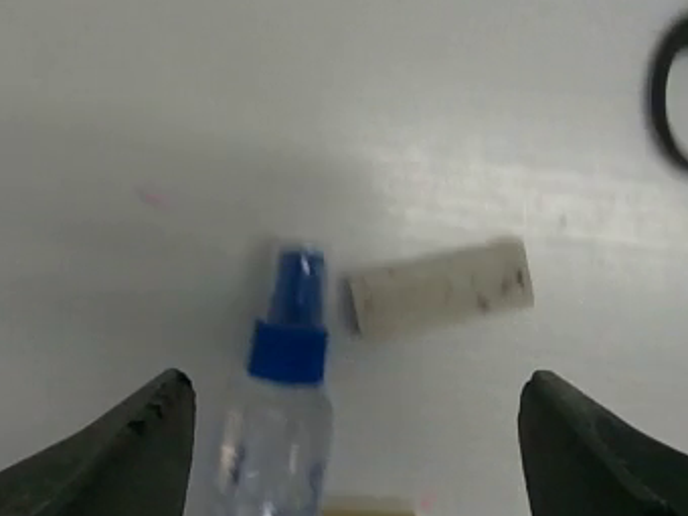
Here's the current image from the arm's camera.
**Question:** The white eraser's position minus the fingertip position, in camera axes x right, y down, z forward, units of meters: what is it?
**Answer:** (0.027, -0.016, 0.090)

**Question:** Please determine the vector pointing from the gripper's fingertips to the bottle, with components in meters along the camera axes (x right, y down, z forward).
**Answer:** (-0.025, 0.029, 0.100)

